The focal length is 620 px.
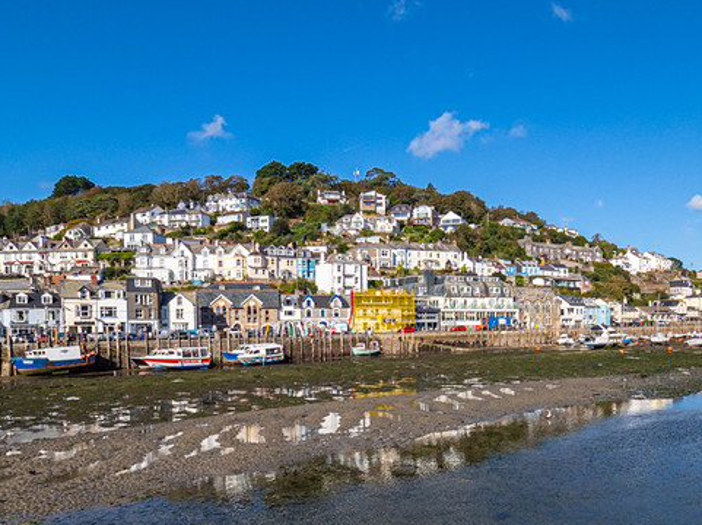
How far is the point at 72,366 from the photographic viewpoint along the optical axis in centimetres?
5026

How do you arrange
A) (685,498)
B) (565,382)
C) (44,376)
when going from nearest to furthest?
(685,498), (565,382), (44,376)

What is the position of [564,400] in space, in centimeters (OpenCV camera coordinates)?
(1125, 735, 3143)

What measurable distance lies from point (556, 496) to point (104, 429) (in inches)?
704

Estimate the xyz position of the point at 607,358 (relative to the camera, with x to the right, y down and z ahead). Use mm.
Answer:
(27127, 10250, 63002)

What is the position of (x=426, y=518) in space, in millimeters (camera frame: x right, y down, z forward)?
(1719, 5801, 13367)

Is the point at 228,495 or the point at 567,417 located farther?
the point at 567,417

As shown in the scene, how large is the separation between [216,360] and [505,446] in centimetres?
4202

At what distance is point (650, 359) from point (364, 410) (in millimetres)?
43547

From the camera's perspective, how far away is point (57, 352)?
50.4m

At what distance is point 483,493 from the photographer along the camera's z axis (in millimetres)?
15154

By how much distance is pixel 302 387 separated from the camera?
131 ft

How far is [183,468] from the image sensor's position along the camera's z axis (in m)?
18.0

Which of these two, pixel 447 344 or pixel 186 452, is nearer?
pixel 186 452

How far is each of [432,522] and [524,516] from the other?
216 cm

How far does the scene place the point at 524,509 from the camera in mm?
13864

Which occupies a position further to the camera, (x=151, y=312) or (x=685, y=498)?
(x=151, y=312)

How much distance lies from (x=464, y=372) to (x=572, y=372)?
8791 mm

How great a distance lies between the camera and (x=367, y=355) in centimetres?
6671

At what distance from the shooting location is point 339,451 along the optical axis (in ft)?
65.7

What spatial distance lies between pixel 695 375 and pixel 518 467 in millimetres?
34860

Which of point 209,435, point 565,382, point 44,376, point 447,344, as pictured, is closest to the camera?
point 209,435

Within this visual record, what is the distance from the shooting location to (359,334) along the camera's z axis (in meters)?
77.9
